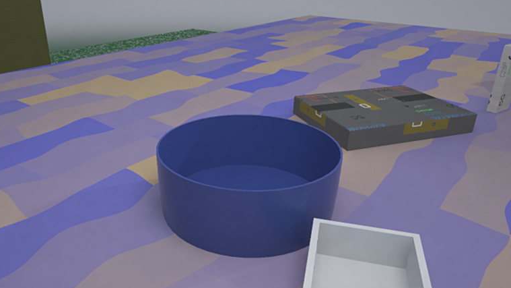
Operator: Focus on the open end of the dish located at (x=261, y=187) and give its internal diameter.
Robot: 13 centimeters.
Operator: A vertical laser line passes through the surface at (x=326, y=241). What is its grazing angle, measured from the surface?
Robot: 0°.
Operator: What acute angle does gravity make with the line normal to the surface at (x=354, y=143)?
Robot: 90°.
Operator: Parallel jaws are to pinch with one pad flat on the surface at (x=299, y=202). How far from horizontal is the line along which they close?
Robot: 1°.
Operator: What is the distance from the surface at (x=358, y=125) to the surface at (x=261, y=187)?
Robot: 14 centimeters.
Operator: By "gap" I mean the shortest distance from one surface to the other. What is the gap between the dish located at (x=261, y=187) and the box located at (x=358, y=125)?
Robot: 8 centimeters.
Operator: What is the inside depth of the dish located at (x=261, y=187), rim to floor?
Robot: 5 centimeters.
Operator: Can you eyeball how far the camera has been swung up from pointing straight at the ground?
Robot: 66°.
